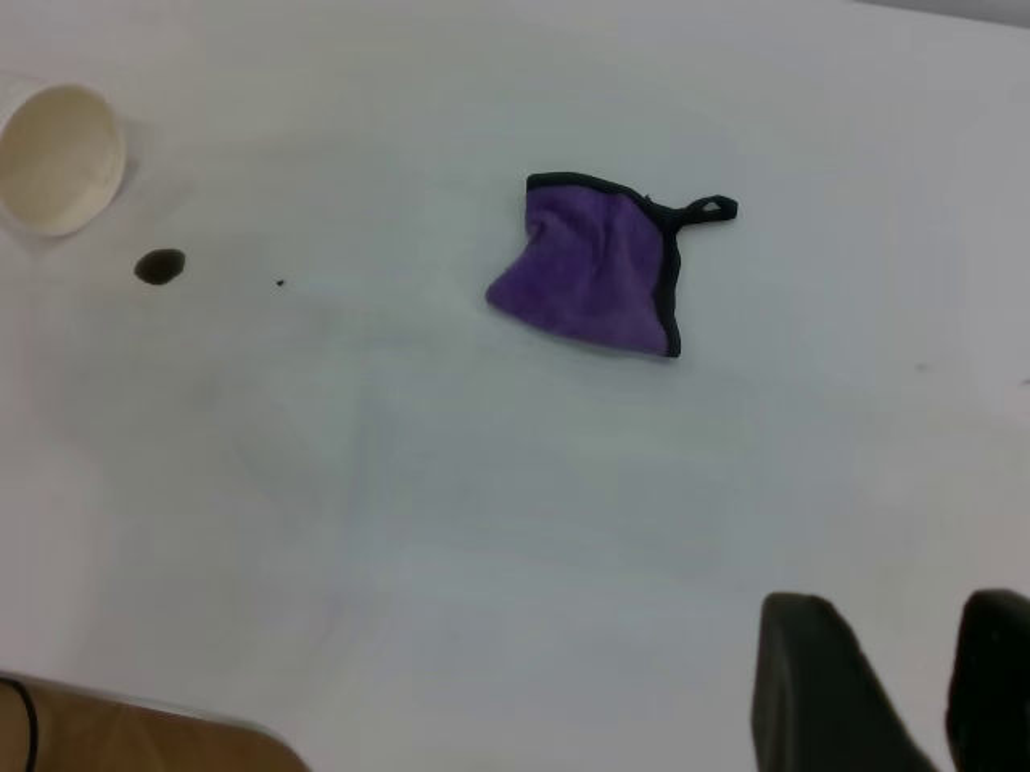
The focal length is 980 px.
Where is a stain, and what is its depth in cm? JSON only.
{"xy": [158, 266], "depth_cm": 57.7}
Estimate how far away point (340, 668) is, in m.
0.459
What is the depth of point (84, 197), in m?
0.600
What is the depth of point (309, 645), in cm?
46.4
